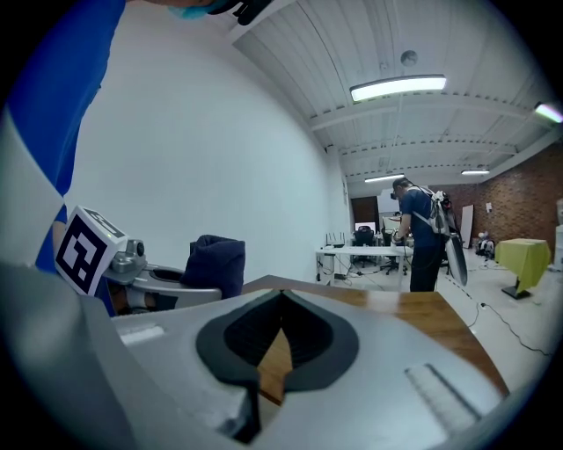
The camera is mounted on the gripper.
camera depth of the surface at column 299, row 213: 4 feet.
distance from camera to the surface at column 302, row 277: 4 feet.
camera-nearest of the surface at column 267, row 170 and the surface at column 299, row 119: The surface at column 267, row 170.
